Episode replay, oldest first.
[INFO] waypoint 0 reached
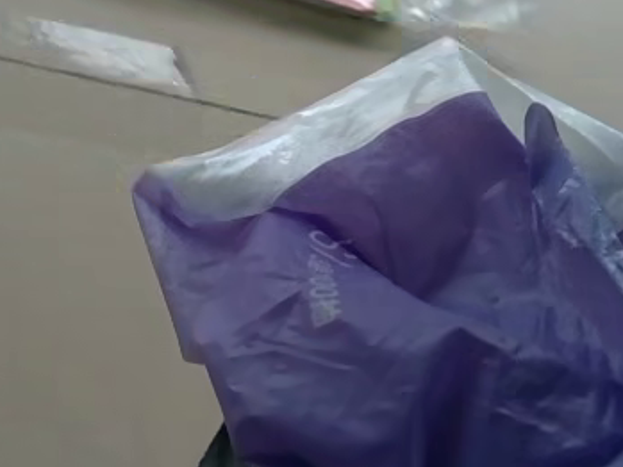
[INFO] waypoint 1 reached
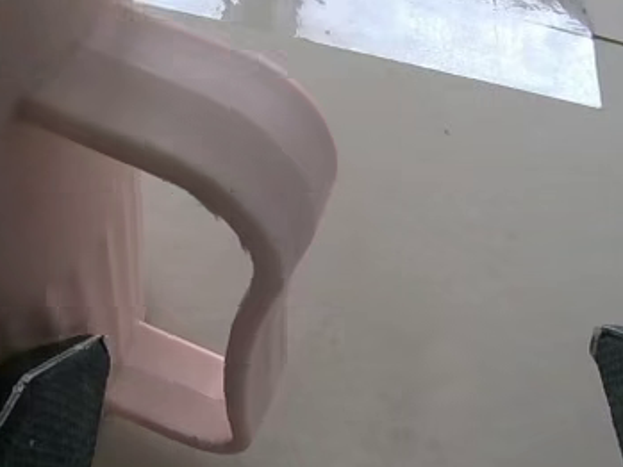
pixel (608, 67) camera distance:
22.2 cm
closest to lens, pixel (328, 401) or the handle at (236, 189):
the handle at (236, 189)
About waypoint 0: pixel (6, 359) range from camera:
20.7 cm
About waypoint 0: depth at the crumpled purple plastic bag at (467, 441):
6.4 cm
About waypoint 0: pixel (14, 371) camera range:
20.6 cm
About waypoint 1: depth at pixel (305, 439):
12.4 cm
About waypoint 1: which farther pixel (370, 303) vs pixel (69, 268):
pixel (370, 303)
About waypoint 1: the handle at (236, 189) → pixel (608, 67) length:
18.5 cm
